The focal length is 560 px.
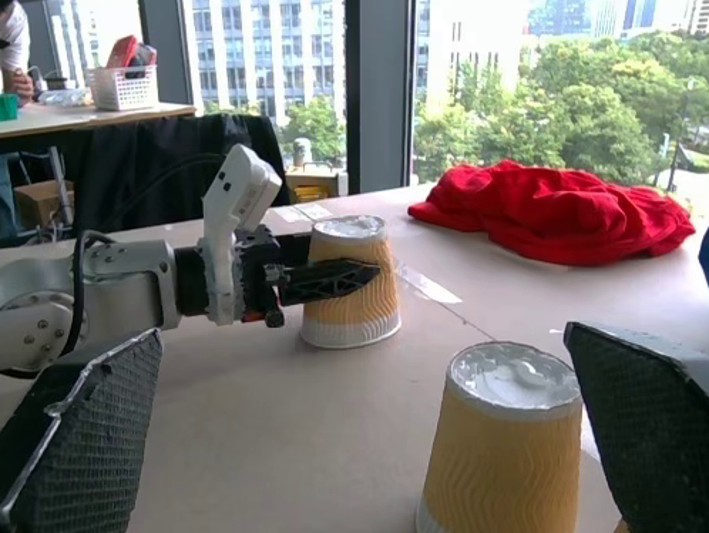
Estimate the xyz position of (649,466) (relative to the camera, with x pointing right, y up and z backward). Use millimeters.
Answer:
(40, -27, -79)

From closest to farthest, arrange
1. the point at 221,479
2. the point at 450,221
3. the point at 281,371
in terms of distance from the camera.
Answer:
the point at 221,479 → the point at 281,371 → the point at 450,221

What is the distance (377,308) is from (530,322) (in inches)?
5.06

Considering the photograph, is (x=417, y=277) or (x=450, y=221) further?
(x=450, y=221)

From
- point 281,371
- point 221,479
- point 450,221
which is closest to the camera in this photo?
point 221,479

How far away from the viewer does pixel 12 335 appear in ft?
0.956

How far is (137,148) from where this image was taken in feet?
3.184

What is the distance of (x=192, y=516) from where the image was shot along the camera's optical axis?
27.1cm

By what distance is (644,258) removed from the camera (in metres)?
0.583

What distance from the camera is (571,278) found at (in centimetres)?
54.2

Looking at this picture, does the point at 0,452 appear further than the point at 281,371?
No

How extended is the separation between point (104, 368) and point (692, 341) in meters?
0.456

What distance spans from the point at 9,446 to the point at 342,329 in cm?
34.9

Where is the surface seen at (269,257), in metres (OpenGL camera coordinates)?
(-0.055, 0.006, -0.364)

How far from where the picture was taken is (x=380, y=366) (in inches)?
15.51

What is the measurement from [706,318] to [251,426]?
14.54 inches

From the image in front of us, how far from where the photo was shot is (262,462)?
30.6cm

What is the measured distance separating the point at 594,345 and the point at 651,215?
559 millimetres

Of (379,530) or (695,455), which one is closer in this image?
(695,455)

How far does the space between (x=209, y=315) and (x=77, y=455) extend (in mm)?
296

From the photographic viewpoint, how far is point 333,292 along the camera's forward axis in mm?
385

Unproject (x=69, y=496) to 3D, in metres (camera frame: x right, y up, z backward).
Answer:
(-0.034, -0.027, -0.063)

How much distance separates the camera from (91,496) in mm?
68
